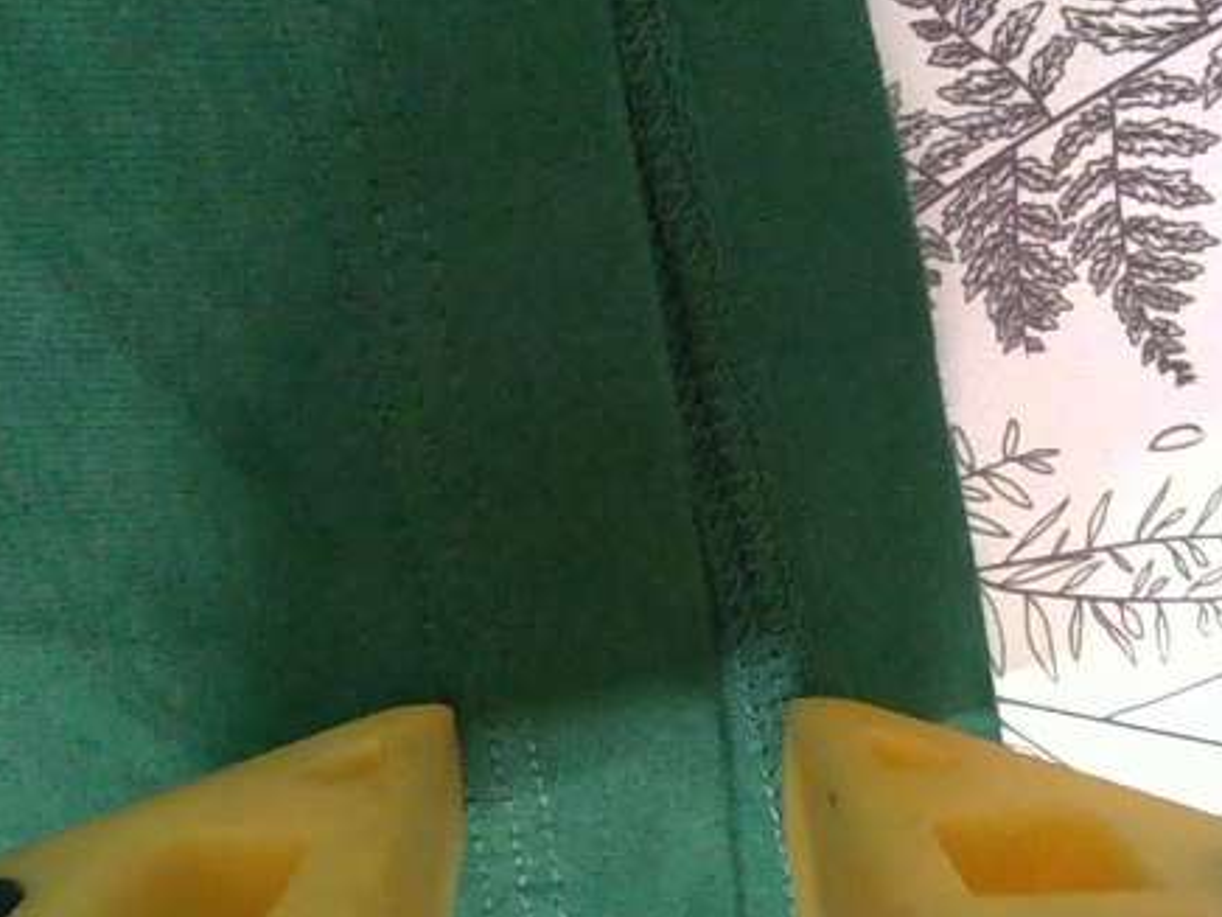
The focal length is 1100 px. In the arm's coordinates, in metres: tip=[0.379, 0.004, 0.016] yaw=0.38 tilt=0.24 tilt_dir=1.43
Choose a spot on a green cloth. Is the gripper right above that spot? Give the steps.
Green cloth: at (312, 273)
Where the gripper would land: (624, 752)
Gap right in the image ≈ -0.022 m
Gap up in the image ≈ 0.042 m
Image right, in the arm's axes = (cos(yaw), sin(yaw)) = (cos(0.38), sin(0.38)) = (0.929, 0.371)
Image up, in the arm's axes = (-sin(yaw), cos(yaw)) = (-0.371, 0.929)
Move = gap right × image right + gap up × image up = -0.022 × (0.929, 0.371) + 0.042 × (-0.371, 0.929) = (-0.036, 0.031) m
Target = tip + move = (0.379, 0.004) + (-0.036, 0.031) = (0.343, 0.035) m
Length of the move = √((-0.036)² + 0.031²) = 0.048 m
Lined up (within 0.02 m)? 0.048 ≥ 0.02, so no
